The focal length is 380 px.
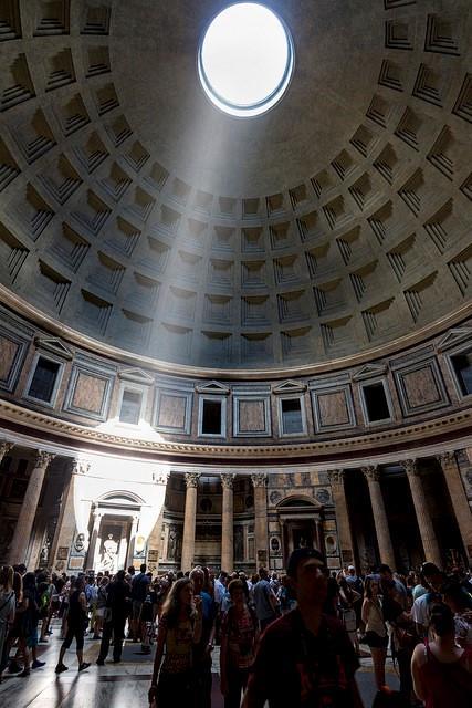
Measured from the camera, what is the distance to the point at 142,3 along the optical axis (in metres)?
18.4

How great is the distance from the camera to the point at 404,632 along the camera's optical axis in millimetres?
5379

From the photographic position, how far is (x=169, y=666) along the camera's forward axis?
3666 millimetres

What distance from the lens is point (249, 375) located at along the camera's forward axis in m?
25.9

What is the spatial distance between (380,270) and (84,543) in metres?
23.3

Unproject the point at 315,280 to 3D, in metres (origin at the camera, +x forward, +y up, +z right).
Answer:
(26.78, 5.21, 5.64)

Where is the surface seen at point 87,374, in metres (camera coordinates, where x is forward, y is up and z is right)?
(22.16, -1.20, -8.68)

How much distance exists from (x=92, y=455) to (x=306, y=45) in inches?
988

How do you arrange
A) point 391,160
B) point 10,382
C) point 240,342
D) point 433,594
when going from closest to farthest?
point 433,594 → point 10,382 → point 391,160 → point 240,342

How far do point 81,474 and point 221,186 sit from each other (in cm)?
2009

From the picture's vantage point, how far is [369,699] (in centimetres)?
580

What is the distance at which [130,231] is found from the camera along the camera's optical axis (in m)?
25.4

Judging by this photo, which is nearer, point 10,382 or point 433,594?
point 433,594

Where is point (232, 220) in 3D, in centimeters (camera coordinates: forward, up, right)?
(2711, 955, -24)

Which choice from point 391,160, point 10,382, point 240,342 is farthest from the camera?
point 240,342

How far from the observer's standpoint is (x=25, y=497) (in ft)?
57.6

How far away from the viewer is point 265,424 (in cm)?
2445

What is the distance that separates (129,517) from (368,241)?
72.7ft

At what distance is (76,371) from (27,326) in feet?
11.5

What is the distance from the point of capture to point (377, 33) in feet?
63.7

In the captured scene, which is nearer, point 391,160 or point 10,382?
point 10,382

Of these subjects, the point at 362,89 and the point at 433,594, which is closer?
the point at 433,594

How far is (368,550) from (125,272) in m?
23.1
